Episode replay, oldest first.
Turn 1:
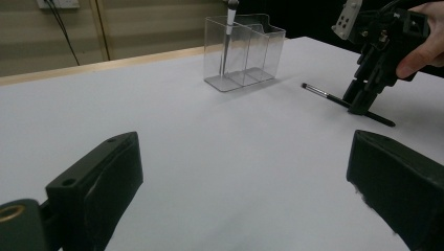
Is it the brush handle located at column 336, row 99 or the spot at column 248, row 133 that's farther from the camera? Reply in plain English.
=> The brush handle located at column 336, row 99 lies farther out.
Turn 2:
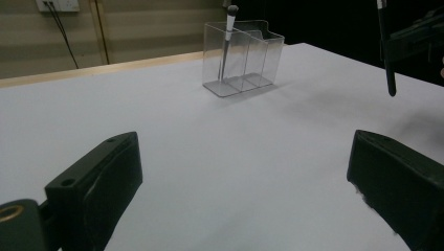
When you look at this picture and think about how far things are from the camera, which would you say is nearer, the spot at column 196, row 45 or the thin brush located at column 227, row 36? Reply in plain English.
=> The nearer one is the thin brush located at column 227, row 36.
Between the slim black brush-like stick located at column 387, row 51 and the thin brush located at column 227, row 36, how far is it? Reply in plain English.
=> 184 mm
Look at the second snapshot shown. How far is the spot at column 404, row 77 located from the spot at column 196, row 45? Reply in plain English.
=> Close to 1465 mm.
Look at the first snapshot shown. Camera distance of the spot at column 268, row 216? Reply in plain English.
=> It's 190 mm away.
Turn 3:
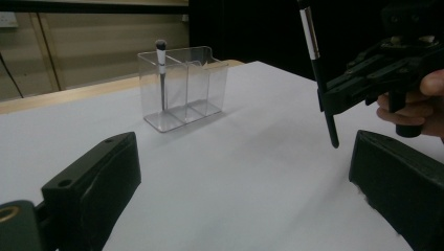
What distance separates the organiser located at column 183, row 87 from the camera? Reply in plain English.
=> Roughly 315 mm.
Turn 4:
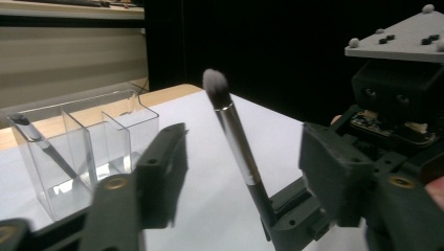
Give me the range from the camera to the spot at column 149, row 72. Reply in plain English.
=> About 1343 mm.
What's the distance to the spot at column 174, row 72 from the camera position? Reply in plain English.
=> It's roughly 1463 mm from the lens.
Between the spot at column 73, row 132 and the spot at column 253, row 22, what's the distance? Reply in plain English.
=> Looks like 1023 mm.
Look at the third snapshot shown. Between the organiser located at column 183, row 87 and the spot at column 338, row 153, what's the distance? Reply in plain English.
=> Somewhere around 247 mm.
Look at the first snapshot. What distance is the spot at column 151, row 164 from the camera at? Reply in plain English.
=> Around 227 mm.
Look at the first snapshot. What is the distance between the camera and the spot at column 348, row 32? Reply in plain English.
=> Depth: 279 mm.
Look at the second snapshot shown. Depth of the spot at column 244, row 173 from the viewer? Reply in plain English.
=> The camera is 232 mm from the spot at column 244, row 173.
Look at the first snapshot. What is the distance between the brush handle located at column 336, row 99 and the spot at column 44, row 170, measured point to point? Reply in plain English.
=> Straight line: 390 mm.
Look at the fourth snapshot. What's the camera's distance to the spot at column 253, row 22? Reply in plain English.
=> It's 1054 mm away.
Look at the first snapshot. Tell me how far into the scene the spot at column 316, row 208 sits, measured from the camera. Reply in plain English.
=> That's 201 mm.
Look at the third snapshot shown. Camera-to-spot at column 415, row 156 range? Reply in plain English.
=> Roughly 63 mm from the viewpoint.
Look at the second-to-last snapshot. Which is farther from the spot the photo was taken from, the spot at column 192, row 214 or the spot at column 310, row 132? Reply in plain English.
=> The spot at column 310, row 132, by depth.
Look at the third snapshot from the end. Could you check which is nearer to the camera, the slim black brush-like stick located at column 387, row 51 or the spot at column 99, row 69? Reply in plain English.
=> That's the slim black brush-like stick located at column 387, row 51.
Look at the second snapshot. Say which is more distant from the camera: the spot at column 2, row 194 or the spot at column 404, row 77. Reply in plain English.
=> I think the spot at column 404, row 77.
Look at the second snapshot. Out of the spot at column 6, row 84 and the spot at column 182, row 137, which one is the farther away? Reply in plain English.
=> That's the spot at column 6, row 84.
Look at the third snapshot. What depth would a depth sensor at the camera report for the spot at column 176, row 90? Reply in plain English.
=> Roughly 309 mm from the viewpoint.
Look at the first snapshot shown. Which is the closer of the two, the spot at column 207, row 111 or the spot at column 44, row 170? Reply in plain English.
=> The spot at column 44, row 170.
